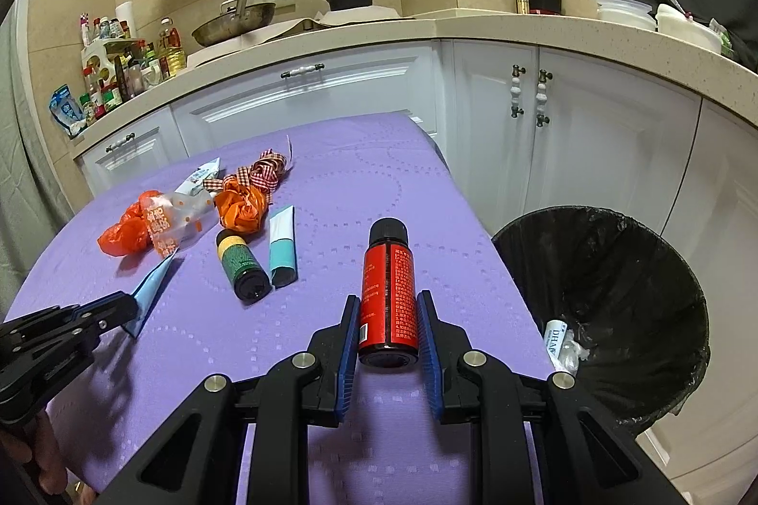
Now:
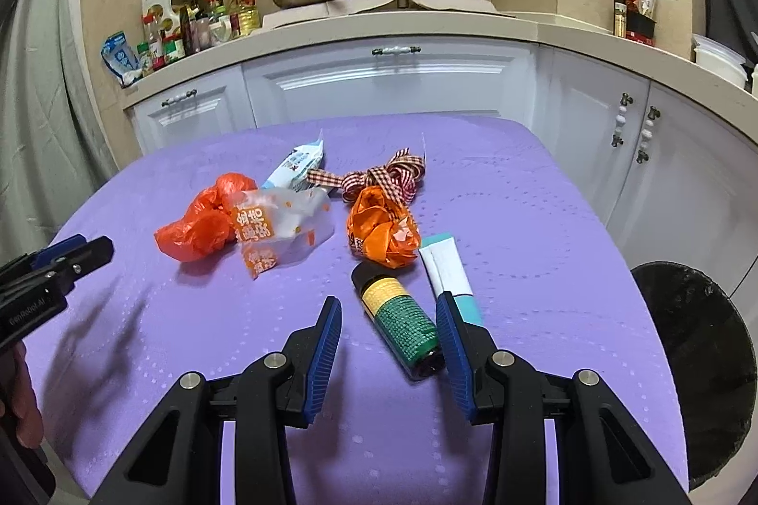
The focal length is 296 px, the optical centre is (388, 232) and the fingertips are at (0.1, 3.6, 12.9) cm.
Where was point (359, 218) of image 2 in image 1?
[219, 201]
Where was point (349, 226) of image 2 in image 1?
[219, 210]
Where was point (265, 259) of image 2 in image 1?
[169, 245]
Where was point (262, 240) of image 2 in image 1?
[165, 231]
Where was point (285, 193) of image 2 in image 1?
[180, 196]
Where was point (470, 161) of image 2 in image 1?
[336, 151]
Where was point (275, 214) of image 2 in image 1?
[172, 211]
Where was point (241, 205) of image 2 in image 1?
[149, 208]
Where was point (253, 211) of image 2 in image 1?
[157, 210]
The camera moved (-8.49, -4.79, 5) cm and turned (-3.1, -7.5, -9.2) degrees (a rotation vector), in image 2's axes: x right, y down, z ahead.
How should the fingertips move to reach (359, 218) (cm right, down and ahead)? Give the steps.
In image 1: (219, 201)
Lens distortion: too large to triangulate
Depth by eye ≈ 18.3 cm
Right of the camera = (x - centre x) * depth / focal length = (359 - 388) * 18.3 / 296 = -1.8 cm
Down from the camera = (y - centre y) * depth / focal length = (218 - 232) * 18.3 / 296 = -0.9 cm
Offset = (right, down, depth) - fingertips = (-1.8, -0.9, 18.3) - (0.1, 3.6, 12.9) = (-1.9, -4.5, 5.4) cm
Between the fingers? no
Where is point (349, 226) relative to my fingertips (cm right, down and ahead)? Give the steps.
In image 1: (219, 210)
Lens distortion: too large to triangulate
Depth by eye ≈ 18.9 cm
Right of the camera = (x - centre x) * depth / focal length = (349 - 388) * 18.9 / 296 = -2.5 cm
Down from the camera = (y - centre y) * depth / focal length = (226 - 232) * 18.9 / 296 = -0.4 cm
Offset = (right, down, depth) - fingertips = (-2.5, -0.4, 18.9) - (0.1, 3.6, 12.9) = (-2.6, -4.0, 6.0) cm
Between the fingers? no
